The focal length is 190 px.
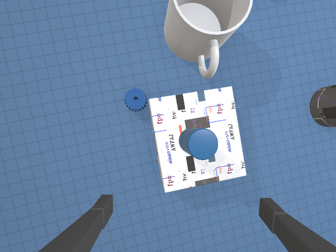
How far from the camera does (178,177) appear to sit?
0.794 feet

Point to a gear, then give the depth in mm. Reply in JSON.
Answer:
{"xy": [134, 95], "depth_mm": 262}

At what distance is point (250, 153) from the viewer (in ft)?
1.007

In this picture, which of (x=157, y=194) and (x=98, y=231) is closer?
(x=98, y=231)

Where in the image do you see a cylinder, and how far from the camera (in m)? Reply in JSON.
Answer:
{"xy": [199, 143], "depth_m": 0.192}

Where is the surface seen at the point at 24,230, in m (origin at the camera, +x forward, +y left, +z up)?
(0.267, 0.199, -0.144)

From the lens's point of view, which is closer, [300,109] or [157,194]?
[157,194]

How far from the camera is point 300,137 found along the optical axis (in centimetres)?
31.7

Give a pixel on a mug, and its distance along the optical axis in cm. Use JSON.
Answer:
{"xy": [205, 18], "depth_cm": 29.5}

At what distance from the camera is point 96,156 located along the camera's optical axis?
0.279 m

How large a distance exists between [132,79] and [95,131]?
9.4cm

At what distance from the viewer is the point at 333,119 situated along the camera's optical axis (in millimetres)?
283

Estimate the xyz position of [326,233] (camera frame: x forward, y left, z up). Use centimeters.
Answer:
(32.2, -26.3, -17.9)

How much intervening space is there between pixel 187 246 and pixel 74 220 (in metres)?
0.171

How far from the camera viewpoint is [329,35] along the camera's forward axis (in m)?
0.324

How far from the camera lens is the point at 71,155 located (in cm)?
27.5

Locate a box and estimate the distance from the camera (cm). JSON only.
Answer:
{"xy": [196, 115], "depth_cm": 24.5}

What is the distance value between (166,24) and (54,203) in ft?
0.954

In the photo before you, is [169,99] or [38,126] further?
[38,126]

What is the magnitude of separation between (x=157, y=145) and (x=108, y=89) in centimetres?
11.5

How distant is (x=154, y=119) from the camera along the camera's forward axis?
0.239 meters
